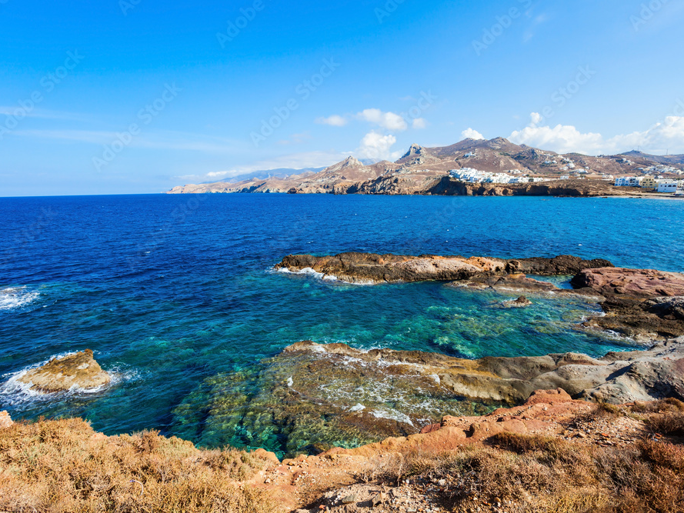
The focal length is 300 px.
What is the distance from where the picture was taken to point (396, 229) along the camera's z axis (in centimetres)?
6726

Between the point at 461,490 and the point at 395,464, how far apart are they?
7.71 ft

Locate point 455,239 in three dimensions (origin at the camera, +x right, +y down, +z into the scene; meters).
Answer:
(20.79, -3.02, 54.65)

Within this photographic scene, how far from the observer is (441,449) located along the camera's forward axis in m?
10.9

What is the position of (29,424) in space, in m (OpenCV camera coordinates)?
(-10.54, 5.69, 9.92)

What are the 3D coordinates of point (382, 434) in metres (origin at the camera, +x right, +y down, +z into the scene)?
(1.82, 8.04, 13.37)

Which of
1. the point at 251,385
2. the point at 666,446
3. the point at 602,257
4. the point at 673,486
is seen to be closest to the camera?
the point at 673,486

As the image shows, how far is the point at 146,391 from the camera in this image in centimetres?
1666

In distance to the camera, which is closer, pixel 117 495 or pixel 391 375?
pixel 117 495

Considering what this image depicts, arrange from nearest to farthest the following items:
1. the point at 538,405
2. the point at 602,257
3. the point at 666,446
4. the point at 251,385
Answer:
the point at 666,446 < the point at 538,405 < the point at 251,385 < the point at 602,257

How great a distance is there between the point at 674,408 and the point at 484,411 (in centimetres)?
687

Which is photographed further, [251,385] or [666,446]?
[251,385]

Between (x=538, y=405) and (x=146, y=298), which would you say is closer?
(x=538, y=405)

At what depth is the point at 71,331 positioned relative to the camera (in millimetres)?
22324

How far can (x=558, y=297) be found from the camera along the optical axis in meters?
29.5

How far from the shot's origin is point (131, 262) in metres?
40.7

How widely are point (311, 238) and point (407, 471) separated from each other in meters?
51.4

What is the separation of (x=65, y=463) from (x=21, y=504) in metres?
2.04

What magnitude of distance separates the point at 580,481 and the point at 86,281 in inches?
1692

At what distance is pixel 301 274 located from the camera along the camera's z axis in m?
37.4

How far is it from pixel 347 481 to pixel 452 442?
4.50m

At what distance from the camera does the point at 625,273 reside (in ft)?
104

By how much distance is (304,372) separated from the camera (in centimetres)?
1802
